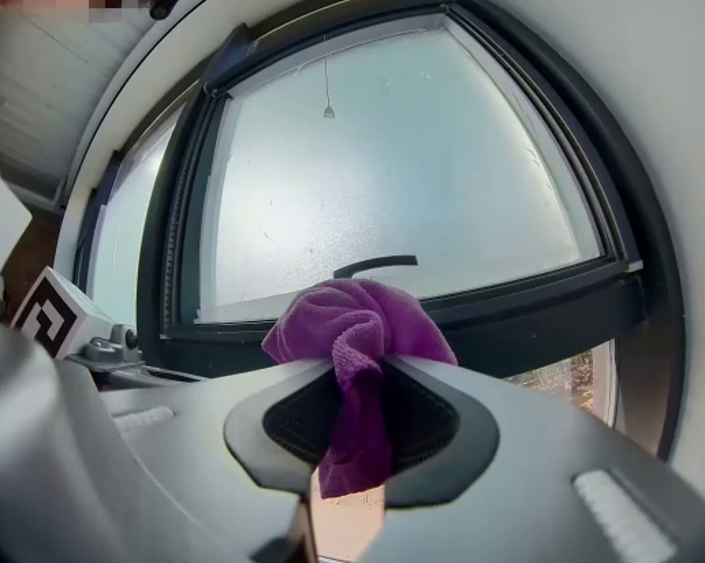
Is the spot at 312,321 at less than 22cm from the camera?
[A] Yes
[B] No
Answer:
[A] Yes
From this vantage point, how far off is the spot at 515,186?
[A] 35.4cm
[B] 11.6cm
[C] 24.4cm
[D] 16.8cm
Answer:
[C] 24.4cm
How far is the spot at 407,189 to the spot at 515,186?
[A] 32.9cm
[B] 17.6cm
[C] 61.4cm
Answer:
[B] 17.6cm
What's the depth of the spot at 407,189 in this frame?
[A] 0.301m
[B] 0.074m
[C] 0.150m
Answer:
[A] 0.301m
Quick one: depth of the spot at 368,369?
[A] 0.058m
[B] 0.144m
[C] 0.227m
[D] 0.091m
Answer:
[D] 0.091m
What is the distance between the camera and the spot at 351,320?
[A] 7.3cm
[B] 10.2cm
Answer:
[B] 10.2cm
